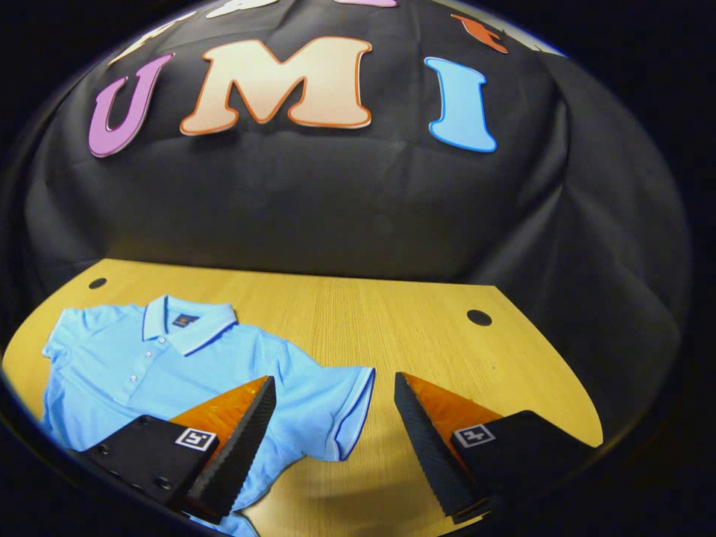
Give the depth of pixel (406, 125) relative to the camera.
36.2 cm

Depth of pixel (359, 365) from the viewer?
26.7 cm

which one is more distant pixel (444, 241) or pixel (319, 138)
pixel (444, 241)

